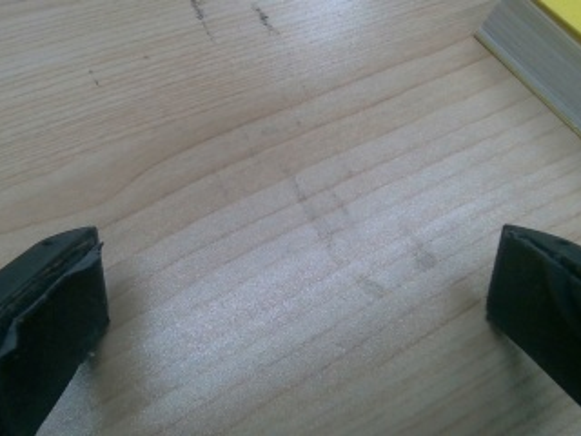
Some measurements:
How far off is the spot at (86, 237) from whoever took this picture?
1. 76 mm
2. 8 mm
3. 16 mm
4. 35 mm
1.
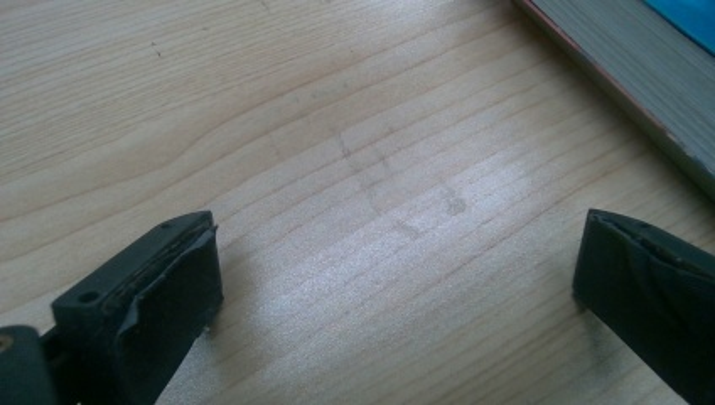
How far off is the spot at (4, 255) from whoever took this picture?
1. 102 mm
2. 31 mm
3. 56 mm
1.
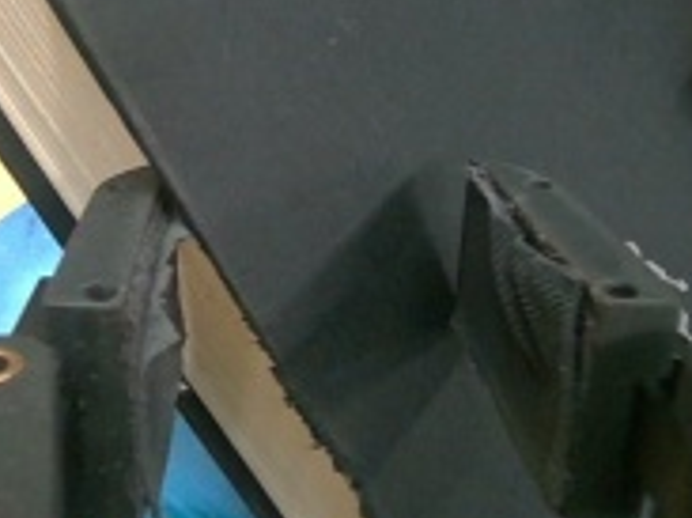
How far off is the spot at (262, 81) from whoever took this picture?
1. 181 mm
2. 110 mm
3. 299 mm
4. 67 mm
2.
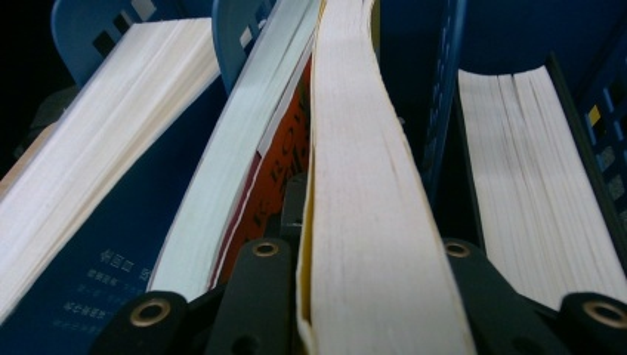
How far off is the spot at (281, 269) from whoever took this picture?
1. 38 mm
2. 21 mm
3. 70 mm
3.
